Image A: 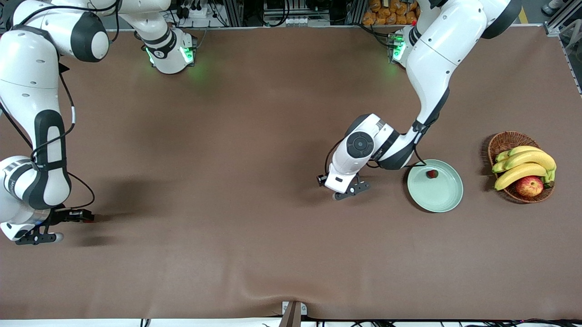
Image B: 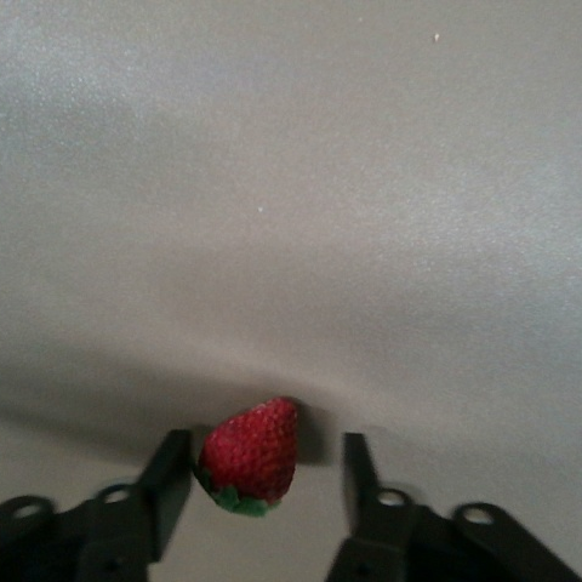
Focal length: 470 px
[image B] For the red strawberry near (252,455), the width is 3 centimeters.
